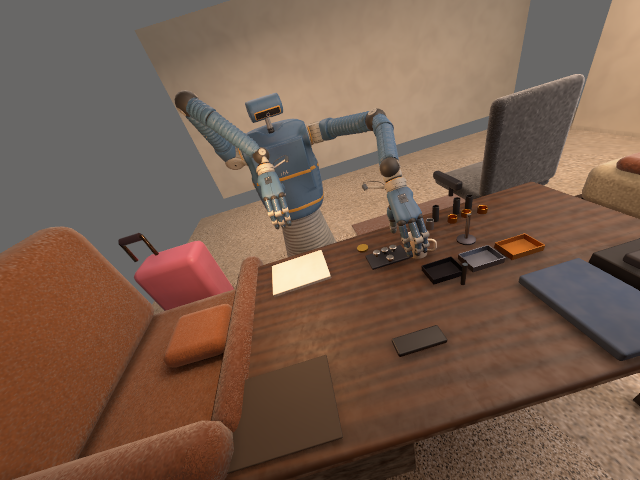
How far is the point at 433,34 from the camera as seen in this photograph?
3.975 metres

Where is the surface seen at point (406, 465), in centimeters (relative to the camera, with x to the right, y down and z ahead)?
(35.0, 91.2, 95.4)

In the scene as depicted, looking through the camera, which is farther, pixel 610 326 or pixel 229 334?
pixel 229 334

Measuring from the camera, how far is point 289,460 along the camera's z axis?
60.1 cm

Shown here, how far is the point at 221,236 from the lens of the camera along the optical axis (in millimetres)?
3467

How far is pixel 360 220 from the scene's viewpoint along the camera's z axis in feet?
9.375

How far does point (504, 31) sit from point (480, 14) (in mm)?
587

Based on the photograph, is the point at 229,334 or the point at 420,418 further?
the point at 229,334

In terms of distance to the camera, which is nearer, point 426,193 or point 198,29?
point 426,193

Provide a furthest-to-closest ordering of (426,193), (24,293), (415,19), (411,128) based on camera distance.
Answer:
(411,128), (415,19), (426,193), (24,293)

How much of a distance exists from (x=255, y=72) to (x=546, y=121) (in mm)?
3997

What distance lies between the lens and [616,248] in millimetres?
794

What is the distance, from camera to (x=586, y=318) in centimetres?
66.0

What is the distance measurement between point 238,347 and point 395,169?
0.926 m

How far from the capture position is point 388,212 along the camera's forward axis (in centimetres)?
98.3

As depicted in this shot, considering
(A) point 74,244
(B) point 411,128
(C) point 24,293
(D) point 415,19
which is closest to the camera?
(C) point 24,293

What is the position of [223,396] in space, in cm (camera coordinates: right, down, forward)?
(-30.7, 49.7, 74.9)

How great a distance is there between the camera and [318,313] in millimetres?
952

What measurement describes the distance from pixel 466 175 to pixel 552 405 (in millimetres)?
1542

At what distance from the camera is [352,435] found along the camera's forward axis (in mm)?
610

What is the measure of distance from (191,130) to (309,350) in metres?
4.599

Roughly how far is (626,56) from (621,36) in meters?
0.231

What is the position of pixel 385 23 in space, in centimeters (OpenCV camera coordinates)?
(105.4, -348.5, 379.4)
